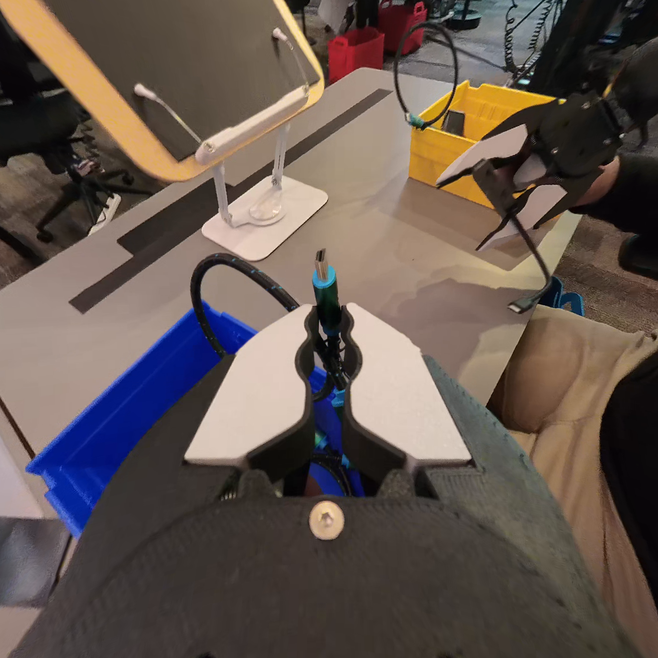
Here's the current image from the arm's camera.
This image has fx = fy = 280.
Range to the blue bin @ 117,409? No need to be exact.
About 287 millimetres.
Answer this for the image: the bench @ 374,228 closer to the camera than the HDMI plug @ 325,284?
No.
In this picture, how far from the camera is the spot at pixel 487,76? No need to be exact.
About 2403 millimetres.
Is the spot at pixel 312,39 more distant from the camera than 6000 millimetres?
No.
